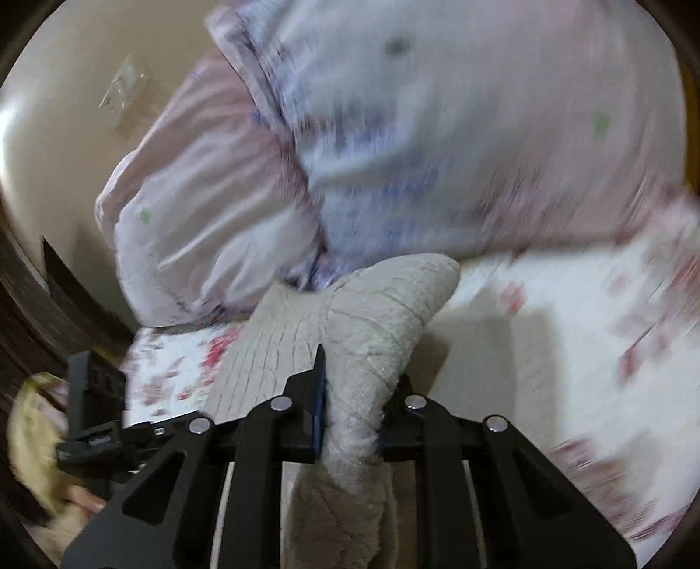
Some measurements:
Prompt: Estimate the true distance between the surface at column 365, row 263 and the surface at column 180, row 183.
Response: Approximately 24.4 cm

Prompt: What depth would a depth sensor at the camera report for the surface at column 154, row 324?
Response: Approximately 45.3 cm

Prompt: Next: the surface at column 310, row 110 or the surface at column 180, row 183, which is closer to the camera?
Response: The surface at column 310, row 110

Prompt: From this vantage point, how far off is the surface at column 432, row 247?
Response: Approximately 25.6 cm

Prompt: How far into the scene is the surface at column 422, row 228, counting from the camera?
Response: Approximately 24.6 cm

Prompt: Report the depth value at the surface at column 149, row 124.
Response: Approximately 31.5 cm

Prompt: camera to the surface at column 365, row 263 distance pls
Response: Approximately 29.4 cm

